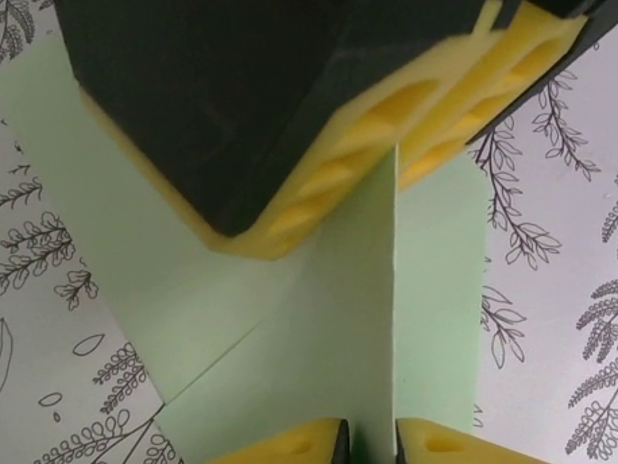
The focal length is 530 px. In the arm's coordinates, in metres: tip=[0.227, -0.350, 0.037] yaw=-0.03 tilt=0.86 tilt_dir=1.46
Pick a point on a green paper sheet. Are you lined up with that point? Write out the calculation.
Green paper sheet: pixel (328, 370)
Going straight down, the gripper lands at: (369, 441)
Gap right in the image ≈ -0.007 m
Gap up in the image ≈ 0.015 m
Image right, in the arm's axes = (cos(yaw), sin(yaw)) = (cos(-0.03), sin(-0.03)) = (1.000, -0.030)
Image up, in the arm's axes = (-sin(yaw), cos(yaw)) = (0.030, 1.000)
Move = gap right × image right + gap up × image up = -0.007 × (1.000, -0.030) + 0.015 × (0.030, 1.000) = (-0.007, 0.015) m
New position = tip + move = (0.227, -0.350) + (-0.007, 0.015) = (0.220, -0.335) m
Length of the move = √((-0.007)² + 0.015²) = 0.017 m
Lined up (within 0.02 m)? 0.017 < 0.02, so yes
